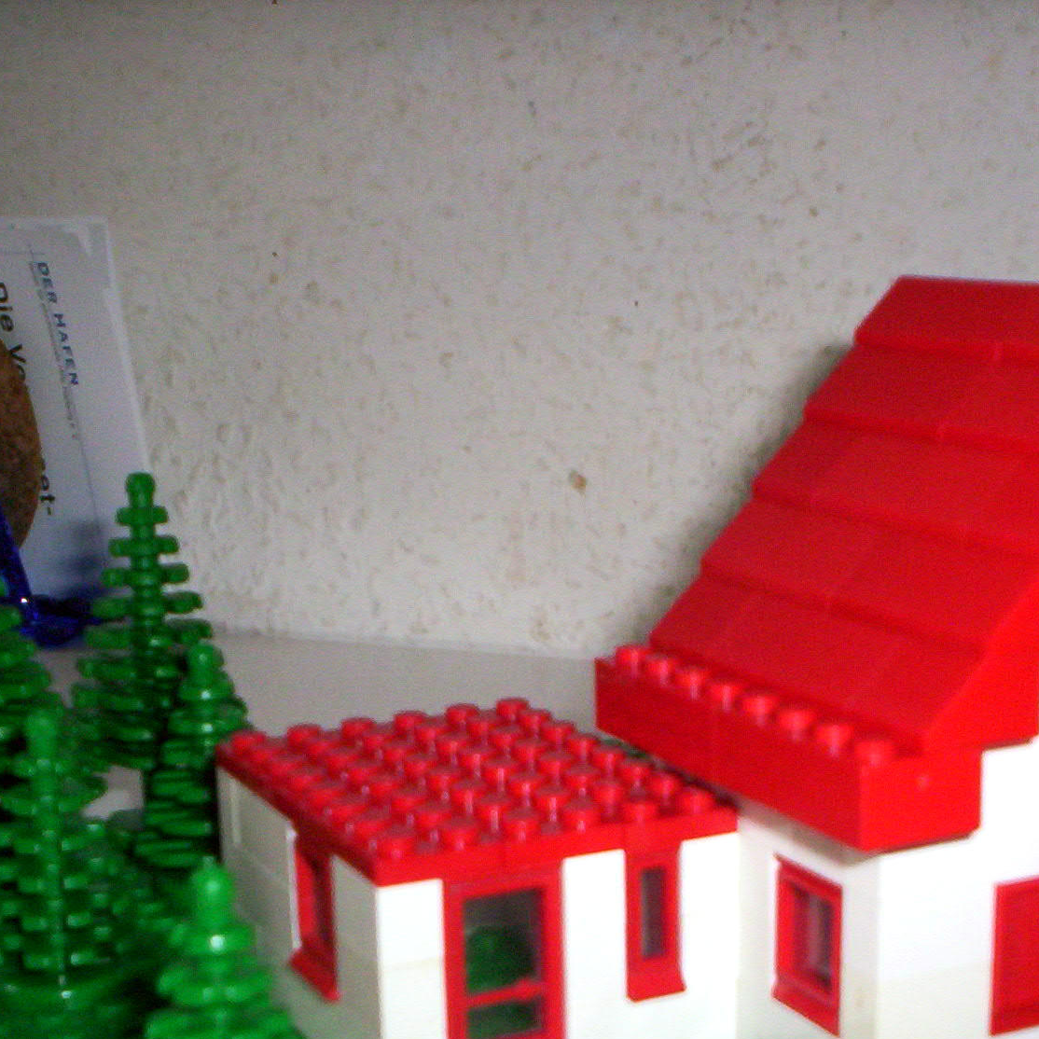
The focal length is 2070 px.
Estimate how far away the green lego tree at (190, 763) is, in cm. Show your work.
Edges: (209, 626), (152, 867)
Physical span ~ 3.9 cm
Span in the image = sqrt((209 - 152)**2 + (867 - 626)**2) = 248 px
Distance = focal length * physical span / span in the image = 2070 * 3.9 / 248 = 32.6 cm
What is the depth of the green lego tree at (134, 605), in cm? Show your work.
Edges: (155, 486), (88, 744)
Physical span ~ 4.5 cm
Span in the image = sqrt((155 - 88)**2 + (744 - 486)**2) = 267 px
Distance = focal length * physical span / span in the image = 2070 * 4.5 / 267 = 34.9 cm
